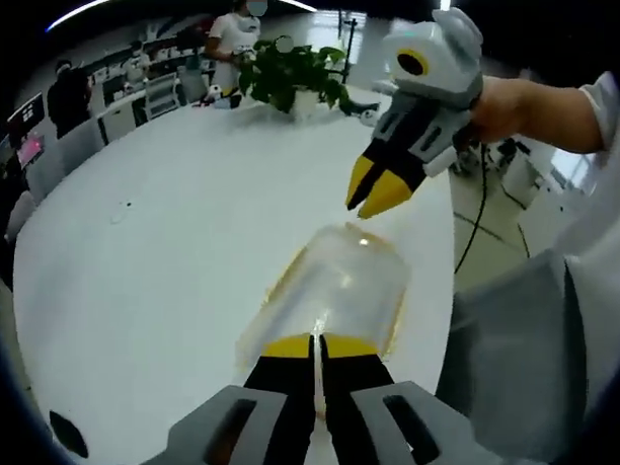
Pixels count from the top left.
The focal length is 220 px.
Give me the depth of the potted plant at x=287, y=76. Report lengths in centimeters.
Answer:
49.8
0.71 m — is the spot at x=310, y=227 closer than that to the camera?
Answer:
Yes.
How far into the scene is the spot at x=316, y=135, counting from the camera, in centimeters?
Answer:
57.4
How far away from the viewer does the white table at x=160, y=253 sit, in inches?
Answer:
10.2
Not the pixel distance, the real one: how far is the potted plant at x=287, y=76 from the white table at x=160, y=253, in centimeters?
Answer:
55.6
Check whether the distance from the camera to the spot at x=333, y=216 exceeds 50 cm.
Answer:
No.
